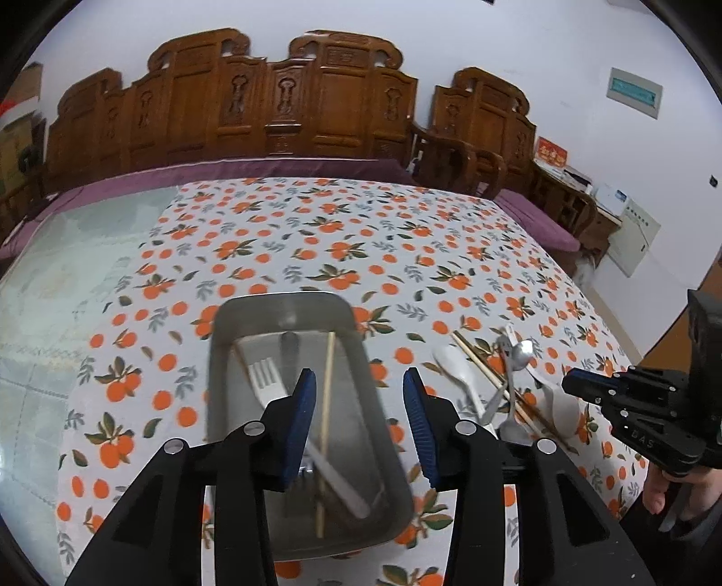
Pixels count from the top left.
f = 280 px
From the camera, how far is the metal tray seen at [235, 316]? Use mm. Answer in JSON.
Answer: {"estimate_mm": 236}
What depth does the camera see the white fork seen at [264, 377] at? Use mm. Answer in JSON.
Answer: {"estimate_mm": 212}
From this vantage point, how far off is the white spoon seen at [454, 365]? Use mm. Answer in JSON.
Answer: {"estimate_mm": 268}
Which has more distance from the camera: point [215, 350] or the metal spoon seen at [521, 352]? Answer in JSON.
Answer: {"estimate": "metal spoon seen at [521, 352]"}
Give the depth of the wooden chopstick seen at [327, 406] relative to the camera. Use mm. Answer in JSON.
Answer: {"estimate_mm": 227}
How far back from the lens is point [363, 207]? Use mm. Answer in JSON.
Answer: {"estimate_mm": 516}
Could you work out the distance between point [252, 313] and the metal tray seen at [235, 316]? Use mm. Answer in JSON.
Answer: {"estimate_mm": 17}
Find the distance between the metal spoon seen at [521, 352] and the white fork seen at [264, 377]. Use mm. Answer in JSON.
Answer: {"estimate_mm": 281}
